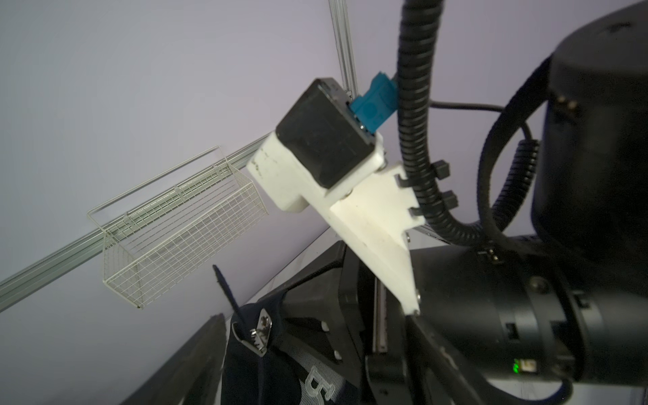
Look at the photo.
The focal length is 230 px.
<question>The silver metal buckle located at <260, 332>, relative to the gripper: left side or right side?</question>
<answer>left</answer>
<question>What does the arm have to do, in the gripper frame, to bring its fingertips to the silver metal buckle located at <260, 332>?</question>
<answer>3.5 centimetres to the left, then 3.9 centimetres down, then 2.5 centimetres forward</answer>
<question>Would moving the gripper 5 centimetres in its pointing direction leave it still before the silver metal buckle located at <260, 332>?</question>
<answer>no</answer>
